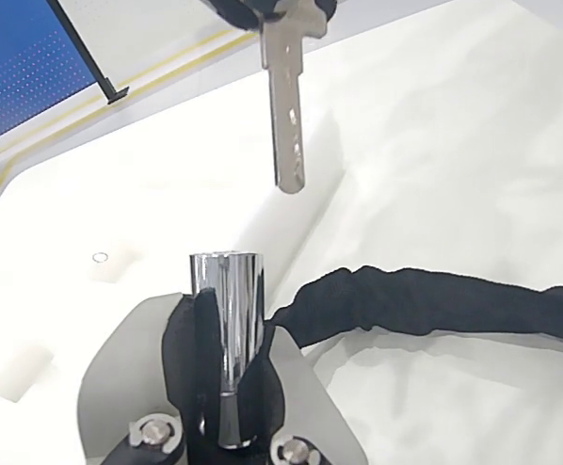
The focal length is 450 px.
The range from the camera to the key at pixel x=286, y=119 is 0.11 metres.
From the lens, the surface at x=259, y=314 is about 0.11 metres away.
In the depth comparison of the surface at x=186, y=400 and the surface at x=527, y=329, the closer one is the surface at x=186, y=400.
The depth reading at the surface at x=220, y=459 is 0.10 metres.
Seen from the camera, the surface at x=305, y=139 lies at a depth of 0.30 metres.
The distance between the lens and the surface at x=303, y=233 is 0.29 metres.
